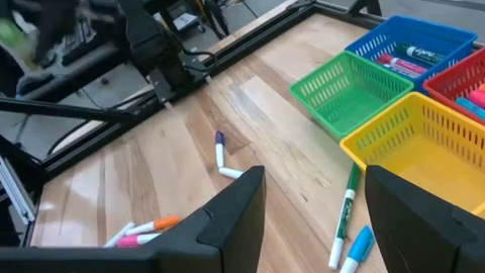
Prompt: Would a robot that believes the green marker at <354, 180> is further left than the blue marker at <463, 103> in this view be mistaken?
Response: No

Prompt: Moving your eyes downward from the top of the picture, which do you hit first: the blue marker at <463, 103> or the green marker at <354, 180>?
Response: The blue marker

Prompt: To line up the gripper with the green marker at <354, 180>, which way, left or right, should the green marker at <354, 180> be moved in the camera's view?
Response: Left

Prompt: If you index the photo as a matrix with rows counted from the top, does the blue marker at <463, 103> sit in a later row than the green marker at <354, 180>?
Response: No

